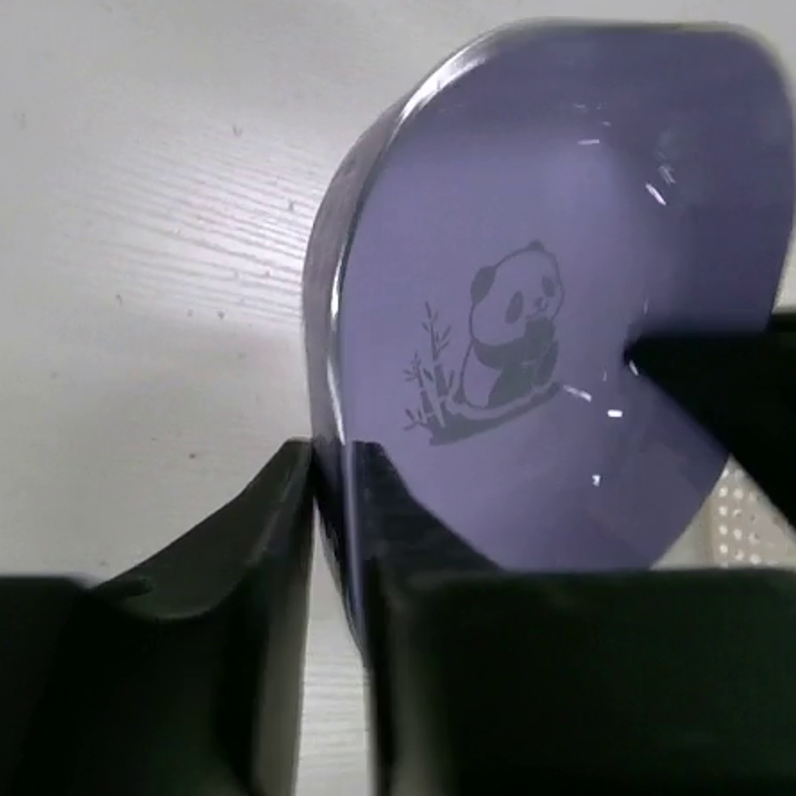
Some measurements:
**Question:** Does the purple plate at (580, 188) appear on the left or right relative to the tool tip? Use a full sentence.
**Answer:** Aligning the TCP with the purple plate at (580, 188) requires a shift to the right.

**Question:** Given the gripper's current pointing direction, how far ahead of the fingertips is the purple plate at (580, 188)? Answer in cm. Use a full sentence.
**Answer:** Moving straight along its axis, the tool tip reaches the level of the purple plate at (580, 188) after 6.7 cm.

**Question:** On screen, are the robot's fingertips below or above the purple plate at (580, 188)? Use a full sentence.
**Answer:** In the image, the robot's fingertips are below the purple plate at (580, 188).

